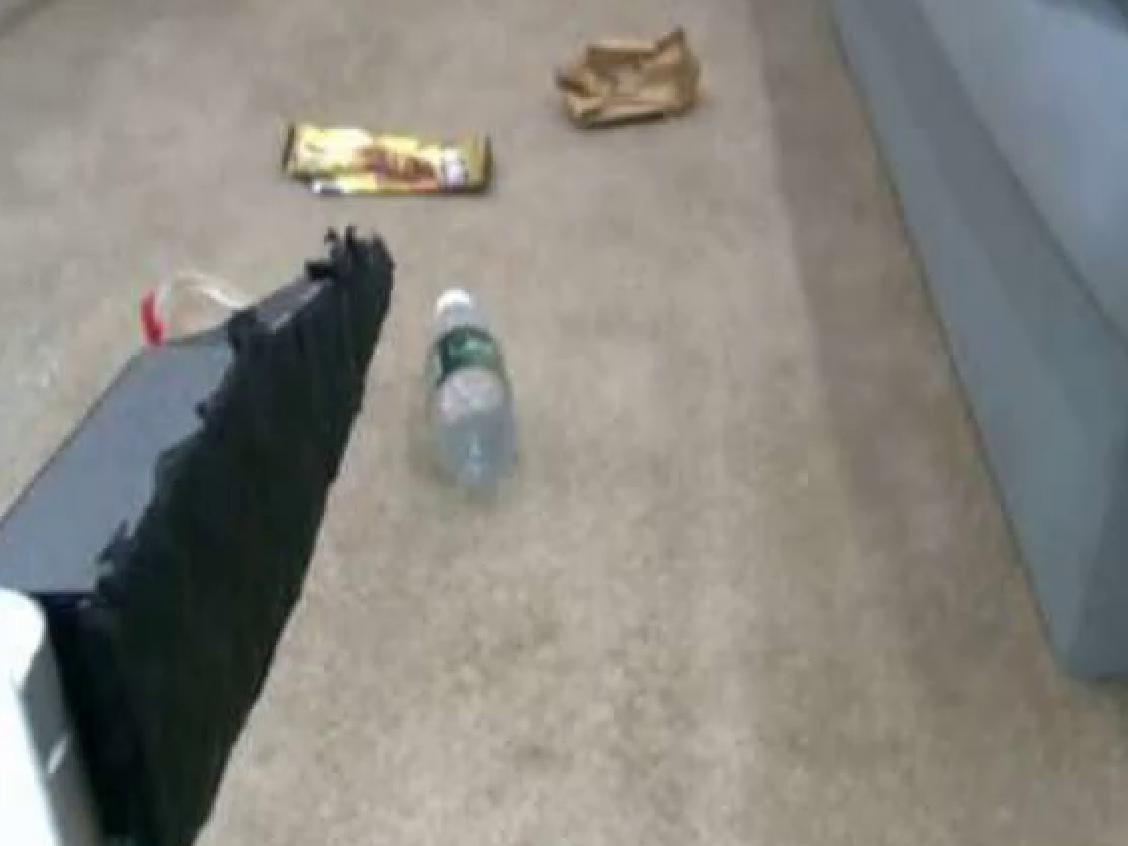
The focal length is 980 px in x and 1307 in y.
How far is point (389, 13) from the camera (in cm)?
135.9
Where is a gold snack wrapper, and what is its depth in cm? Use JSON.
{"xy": [339, 160], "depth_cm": 100.1}
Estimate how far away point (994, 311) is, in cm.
74.3
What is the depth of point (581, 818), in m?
0.52
